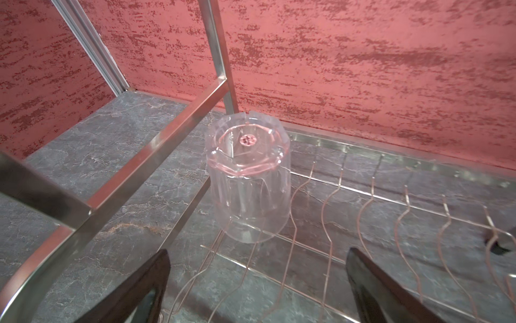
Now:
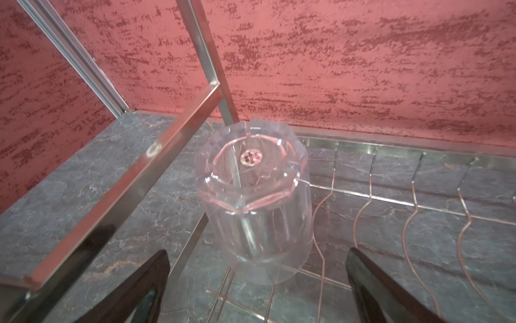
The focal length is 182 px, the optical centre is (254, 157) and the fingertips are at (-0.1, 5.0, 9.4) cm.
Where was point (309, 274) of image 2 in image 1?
[284, 238]
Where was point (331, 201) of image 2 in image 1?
[311, 187]
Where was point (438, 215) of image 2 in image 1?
[394, 205]
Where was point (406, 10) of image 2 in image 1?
[386, 36]
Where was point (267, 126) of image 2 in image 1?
[262, 118]
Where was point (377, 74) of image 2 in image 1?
[360, 85]
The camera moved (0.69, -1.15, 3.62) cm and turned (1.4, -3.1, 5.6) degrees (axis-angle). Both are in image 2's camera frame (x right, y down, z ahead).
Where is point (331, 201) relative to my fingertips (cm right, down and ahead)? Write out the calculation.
Match in image 1: (311, 187)
Lens distortion: small, but non-square pixels can throw off triangulation
Estimated depth ~ 22.8 cm
Right of the camera ~ 9.6 cm
Down from the camera ~ 5.2 cm
From the fingertips = (right, down, depth) - fingertips = (9.6, 5.2, 22.8) - (-0.1, 5.0, 9.4) = (9.7, 0.2, 13.4) cm
Would closing now pinch that exact spot? no
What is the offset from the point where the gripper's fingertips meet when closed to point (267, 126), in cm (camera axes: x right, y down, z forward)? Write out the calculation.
Match in image 1: (262, 118)
Lens distortion: small
Corrected for the turn = (262, 118) rotated by (-1.4, 3.1, -5.6) degrees = (268, 121)
Parallax in y = 121 - 126 = -5 px, too small to triangulate
Estimated depth ~ 12.1 cm
Right of the camera ~ 0.9 cm
Down from the camera ~ -1.9 cm
From the fingertips = (right, down, depth) - fingertips = (0.9, -1.9, 12.1) - (-0.1, 5.0, 9.4) = (1.0, -6.9, 2.7) cm
Would closing now pinch that exact spot? no
